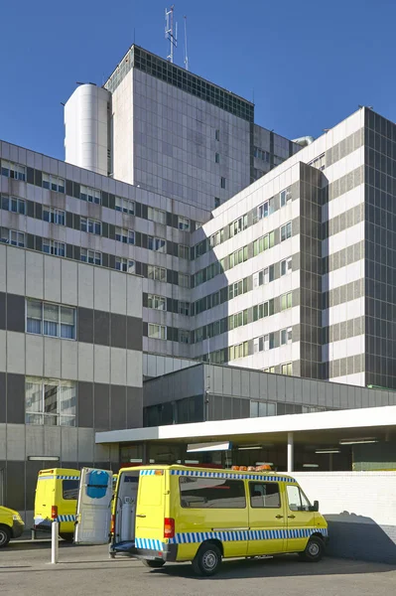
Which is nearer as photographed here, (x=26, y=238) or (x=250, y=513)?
(x=250, y=513)

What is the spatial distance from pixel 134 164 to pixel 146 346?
20401 millimetres

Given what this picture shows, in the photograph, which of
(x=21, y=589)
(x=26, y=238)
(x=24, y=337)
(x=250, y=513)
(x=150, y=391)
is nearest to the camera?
(x=21, y=589)

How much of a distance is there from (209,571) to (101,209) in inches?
2224

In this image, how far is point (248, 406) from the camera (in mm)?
39750

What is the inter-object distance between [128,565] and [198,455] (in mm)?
16954

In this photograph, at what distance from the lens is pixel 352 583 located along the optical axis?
1525 cm

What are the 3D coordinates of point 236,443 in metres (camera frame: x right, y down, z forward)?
(1.72, 6.44, 32.53)

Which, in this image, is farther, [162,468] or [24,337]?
[24,337]

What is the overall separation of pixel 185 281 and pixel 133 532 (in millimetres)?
58532

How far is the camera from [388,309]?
57219 millimetres

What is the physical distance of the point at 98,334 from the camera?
32812 mm

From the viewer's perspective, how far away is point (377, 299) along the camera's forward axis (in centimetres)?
5653

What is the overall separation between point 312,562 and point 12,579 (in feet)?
24.7

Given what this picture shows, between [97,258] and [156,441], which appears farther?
[97,258]

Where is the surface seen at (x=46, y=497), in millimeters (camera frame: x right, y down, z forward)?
(-4902, 6424, 23703)

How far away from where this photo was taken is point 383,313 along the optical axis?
56875mm

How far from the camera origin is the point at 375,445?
28.8 meters

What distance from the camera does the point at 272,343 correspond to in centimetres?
6084

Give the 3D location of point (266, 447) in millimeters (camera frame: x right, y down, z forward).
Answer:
(3297, 7190, 35344)

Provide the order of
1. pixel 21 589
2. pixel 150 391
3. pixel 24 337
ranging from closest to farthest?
pixel 21 589 < pixel 24 337 < pixel 150 391

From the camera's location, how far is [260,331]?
205 ft

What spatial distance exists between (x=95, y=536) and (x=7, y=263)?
13.9 m
